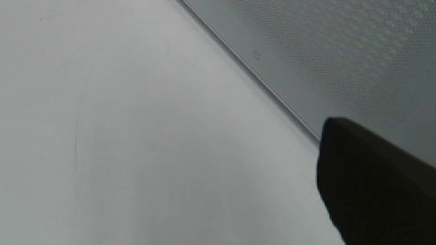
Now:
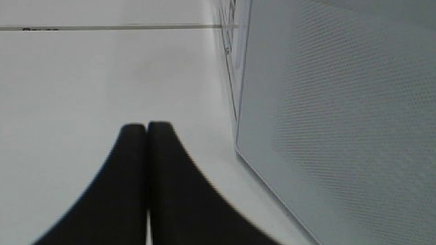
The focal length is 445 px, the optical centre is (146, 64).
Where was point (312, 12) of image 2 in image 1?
out of view
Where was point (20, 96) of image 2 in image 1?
out of view
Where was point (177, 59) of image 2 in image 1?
out of view
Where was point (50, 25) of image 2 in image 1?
out of view
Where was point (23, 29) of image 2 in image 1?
out of view
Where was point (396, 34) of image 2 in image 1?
out of view
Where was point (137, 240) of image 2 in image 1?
on the gripper
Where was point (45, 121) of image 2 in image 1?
out of view
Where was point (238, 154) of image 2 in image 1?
out of view
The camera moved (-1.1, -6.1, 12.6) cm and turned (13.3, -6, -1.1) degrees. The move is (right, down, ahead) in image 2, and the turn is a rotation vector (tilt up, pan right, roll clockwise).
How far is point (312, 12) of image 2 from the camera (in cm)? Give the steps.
Same point in image 1: out of view, so can't triangulate
Estimated depth: about 27.5 cm
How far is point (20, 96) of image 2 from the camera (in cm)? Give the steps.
Same point in image 1: out of view, so can't triangulate
Estimated depth: about 51.7 cm
